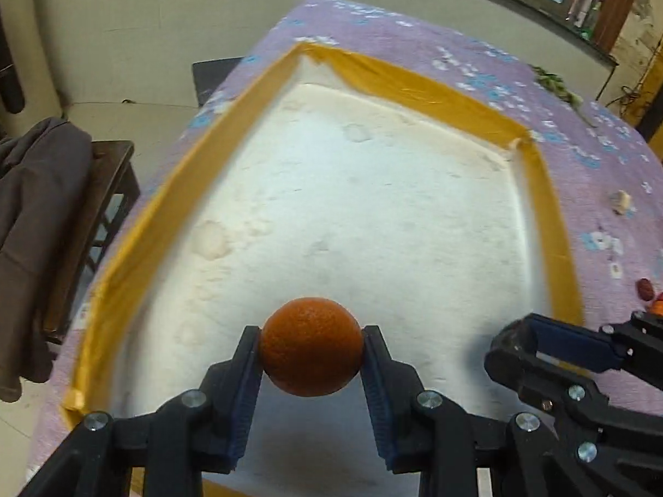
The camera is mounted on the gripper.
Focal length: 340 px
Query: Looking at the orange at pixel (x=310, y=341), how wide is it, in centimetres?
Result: 3.4 cm
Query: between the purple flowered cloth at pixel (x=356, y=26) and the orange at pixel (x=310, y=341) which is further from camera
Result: the purple flowered cloth
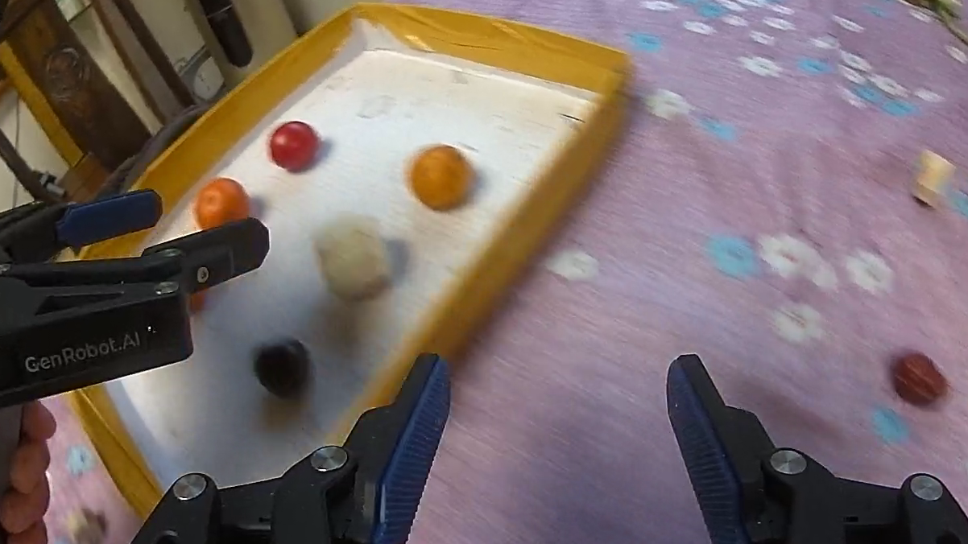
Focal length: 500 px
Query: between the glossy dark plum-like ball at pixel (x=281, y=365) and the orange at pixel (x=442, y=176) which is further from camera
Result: the orange
